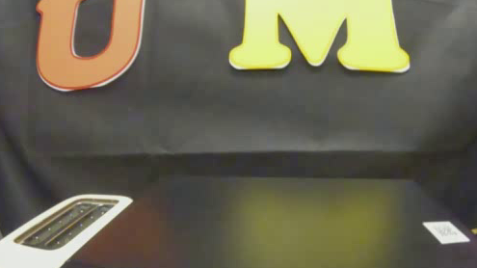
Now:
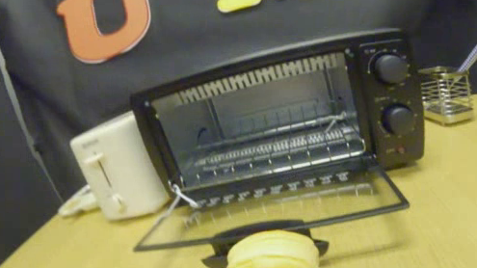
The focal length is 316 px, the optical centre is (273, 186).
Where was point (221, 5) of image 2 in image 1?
[234, 56]
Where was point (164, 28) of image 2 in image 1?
[152, 68]
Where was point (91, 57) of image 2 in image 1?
[55, 81]
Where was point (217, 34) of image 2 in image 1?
[217, 97]
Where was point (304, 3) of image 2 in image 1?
[342, 82]
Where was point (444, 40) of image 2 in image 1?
out of view
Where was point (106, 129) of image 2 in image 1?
out of view
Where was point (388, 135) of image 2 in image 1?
out of view
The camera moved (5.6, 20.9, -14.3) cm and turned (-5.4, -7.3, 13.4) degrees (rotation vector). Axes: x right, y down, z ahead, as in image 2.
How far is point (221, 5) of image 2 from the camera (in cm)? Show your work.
In image 1: (234, 56)
Lens distortion: too large to triangulate
Depth by eye ≈ 64.7 cm
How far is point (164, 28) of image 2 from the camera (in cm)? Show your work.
In image 1: (152, 68)
Lens distortion: too large to triangulate
Depth by eye ≈ 67.0 cm
